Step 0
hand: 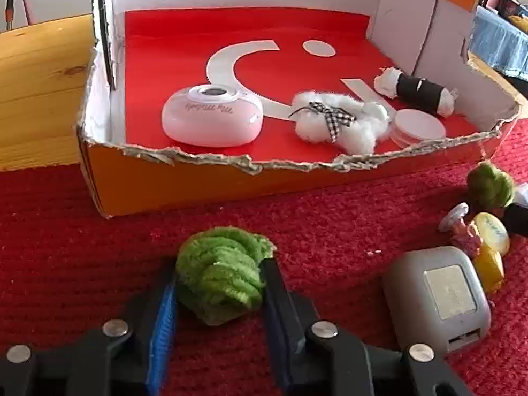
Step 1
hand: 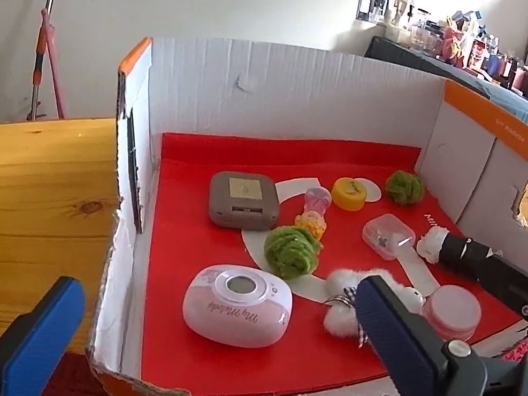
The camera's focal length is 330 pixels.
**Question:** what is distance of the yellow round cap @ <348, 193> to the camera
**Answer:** 24.9cm.

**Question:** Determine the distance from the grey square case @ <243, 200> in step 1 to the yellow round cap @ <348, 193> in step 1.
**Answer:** 9.2cm.

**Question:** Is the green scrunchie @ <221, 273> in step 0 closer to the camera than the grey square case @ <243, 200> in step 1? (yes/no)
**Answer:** Yes.

